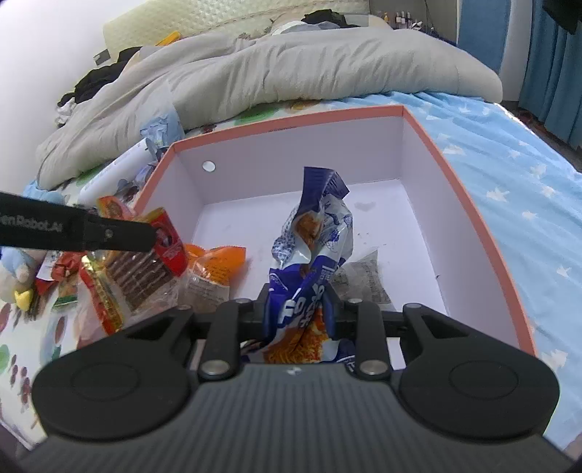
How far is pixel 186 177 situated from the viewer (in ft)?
1.16

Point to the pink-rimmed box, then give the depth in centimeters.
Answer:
(470, 205), 16.9 centimeters

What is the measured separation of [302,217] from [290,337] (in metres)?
0.06

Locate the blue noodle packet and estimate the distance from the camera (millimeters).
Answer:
[320,226], 140 millimeters

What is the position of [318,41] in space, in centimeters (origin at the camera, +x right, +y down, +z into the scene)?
(6.1, -48.4, 58.9)

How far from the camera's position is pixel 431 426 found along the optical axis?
3.6 centimetres

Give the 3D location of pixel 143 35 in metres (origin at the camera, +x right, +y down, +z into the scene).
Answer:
(-1.011, -1.267, 1.245)

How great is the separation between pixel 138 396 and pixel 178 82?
692 mm

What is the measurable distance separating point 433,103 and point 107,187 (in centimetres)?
70.8

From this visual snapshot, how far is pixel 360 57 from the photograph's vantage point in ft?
1.69

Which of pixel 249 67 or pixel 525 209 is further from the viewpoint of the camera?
pixel 249 67

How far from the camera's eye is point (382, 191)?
35.5 cm

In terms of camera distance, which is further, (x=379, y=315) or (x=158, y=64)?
(x=158, y=64)

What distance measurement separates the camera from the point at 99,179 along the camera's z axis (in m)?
0.43

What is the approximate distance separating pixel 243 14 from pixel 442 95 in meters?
1.45

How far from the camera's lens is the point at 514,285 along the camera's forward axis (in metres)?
0.12

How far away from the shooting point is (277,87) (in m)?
0.54

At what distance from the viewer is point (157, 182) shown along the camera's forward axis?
286 mm

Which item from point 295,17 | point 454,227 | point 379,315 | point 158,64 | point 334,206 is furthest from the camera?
point 295,17
